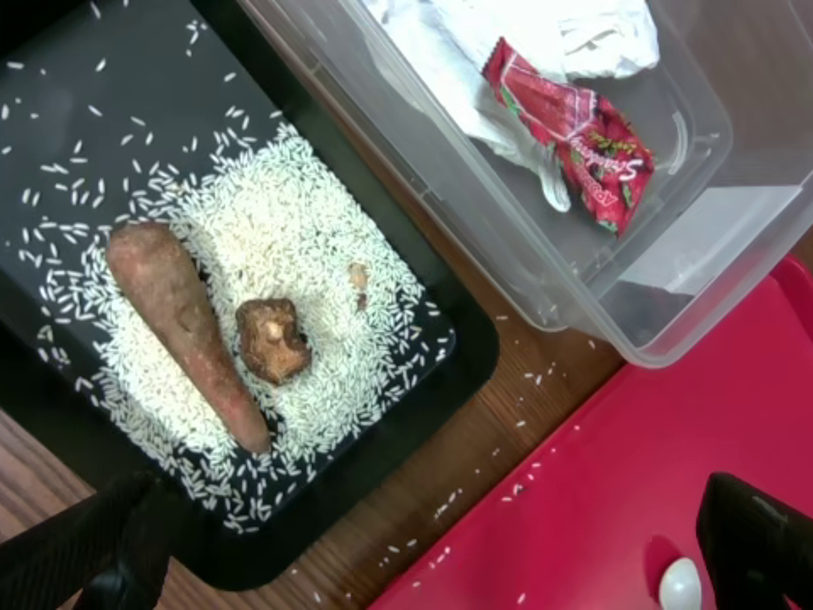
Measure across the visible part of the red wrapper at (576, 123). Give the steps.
Real size ≈ 3.8 cm
Edge pixels: (550, 145), (605, 100)
Size in the image = √((605 − 550)² + (145 − 100)²) = 71 px
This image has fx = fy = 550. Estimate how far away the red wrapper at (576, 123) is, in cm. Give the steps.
Depth = focal length × real size / size in the image = 550 × 3.8 / 71 = 29.4 cm
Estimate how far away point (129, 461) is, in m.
0.271
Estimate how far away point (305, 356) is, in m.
0.276
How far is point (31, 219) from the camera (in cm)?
25.3
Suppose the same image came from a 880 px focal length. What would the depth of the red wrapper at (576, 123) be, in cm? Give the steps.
Depth = focal length × real size / size in the image = 880 × 3.8 / 71 = 47.1 cm
